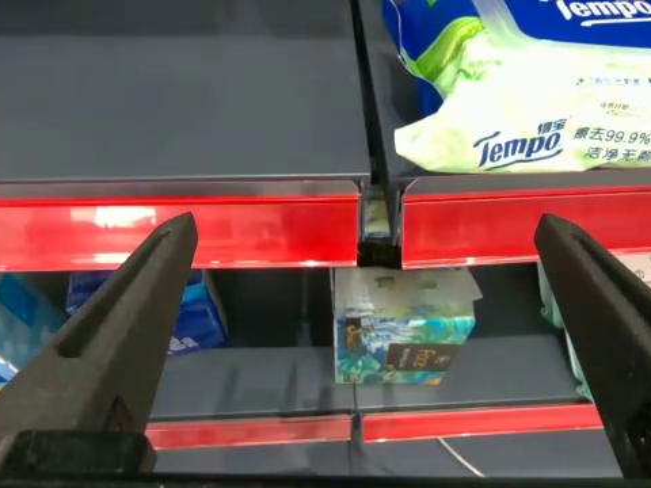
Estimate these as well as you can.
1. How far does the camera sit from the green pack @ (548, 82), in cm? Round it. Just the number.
18
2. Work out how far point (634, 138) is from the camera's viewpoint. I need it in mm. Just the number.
188
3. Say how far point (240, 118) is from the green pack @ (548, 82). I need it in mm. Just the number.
160
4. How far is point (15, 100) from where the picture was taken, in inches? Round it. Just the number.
10
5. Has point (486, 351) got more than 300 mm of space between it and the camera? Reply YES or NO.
YES.
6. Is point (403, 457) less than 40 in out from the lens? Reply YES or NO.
YES.
